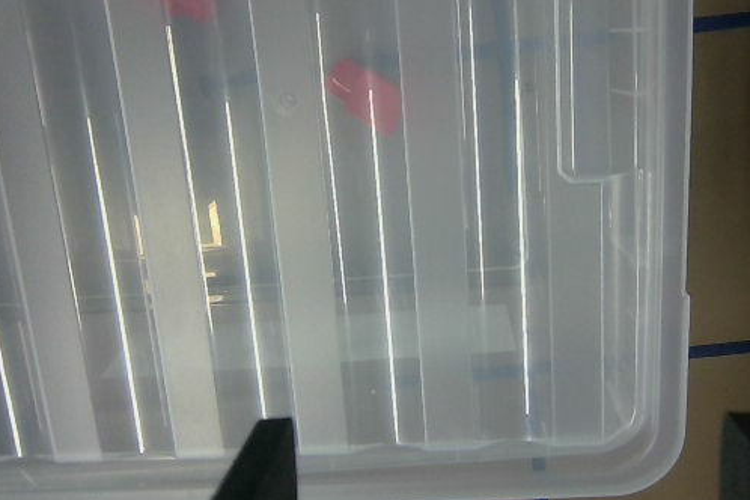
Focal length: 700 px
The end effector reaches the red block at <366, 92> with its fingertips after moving 2.3 inches to the left, 3.3 inches up and 9.0 inches forward.
